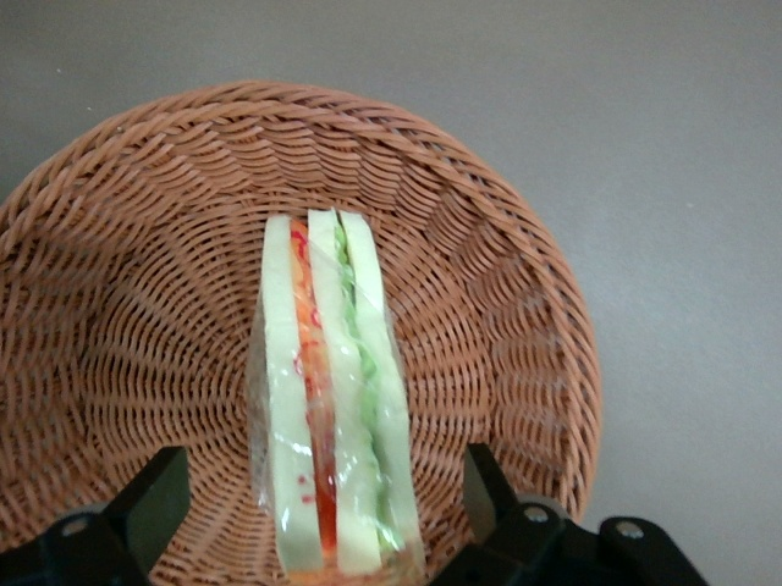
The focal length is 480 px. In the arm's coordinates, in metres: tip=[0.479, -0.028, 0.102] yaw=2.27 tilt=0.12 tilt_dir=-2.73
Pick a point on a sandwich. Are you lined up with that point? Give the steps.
Sandwich: at (331, 404)
Spot straight below the gripper: (359, 446)
Gap right in the picture ≈ -0.010 m
Gap up in the picture ≈ 0.015 m
Picture right, in the arm's axes = (cos(yaw), sin(yaw)) = (cos(2.27), sin(2.27)) = (-0.644, 0.765)
Picture up, in the arm's axes = (-sin(yaw), cos(yaw)) = (-0.765, -0.644)
Move = gap right · picture right + gap up · picture up = -0.010 · (-0.644, 0.765) + 0.015 · (-0.765, -0.644) = (-0.005, -0.017) m
New position = tip + move = (0.479, -0.028) + (-0.005, -0.017) = (0.474, -0.045) m
Distance to move = √((-0.005)² + (-0.017)²) = 0.018 m
Lined up (within 0.02 m)? 0.018 < 0.02, so yes
